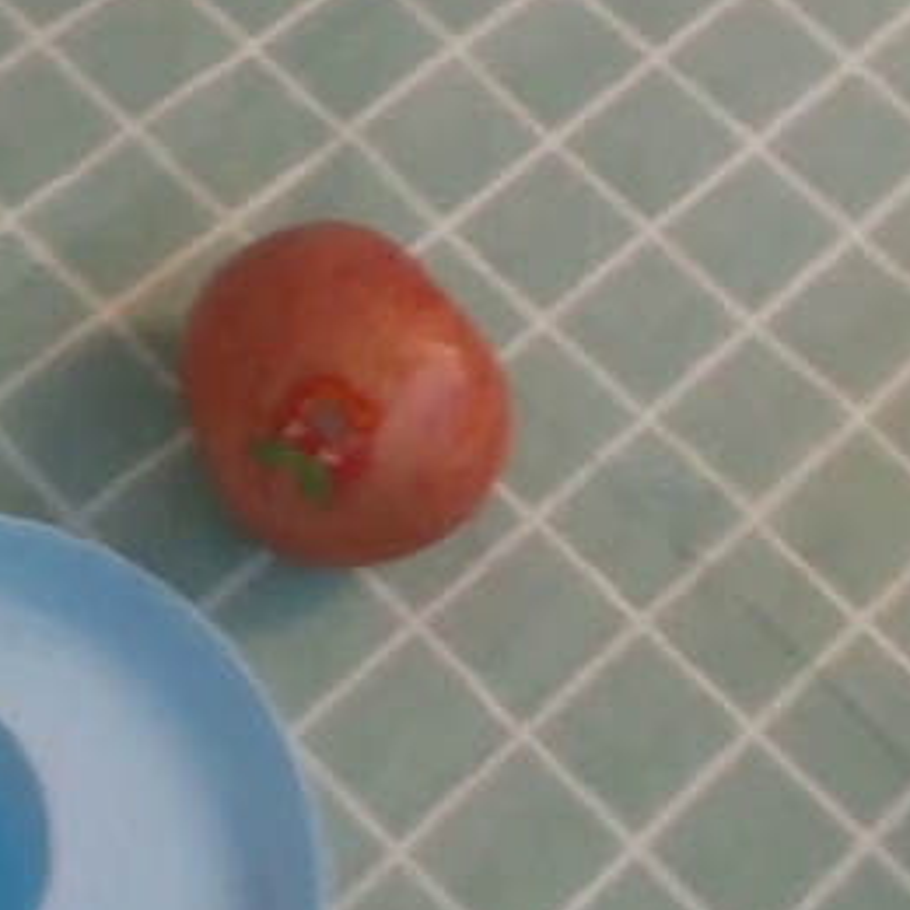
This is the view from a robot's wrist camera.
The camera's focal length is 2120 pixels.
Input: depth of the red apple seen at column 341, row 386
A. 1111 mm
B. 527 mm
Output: B. 527 mm
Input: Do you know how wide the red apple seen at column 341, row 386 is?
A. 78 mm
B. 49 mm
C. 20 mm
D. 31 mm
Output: A. 78 mm
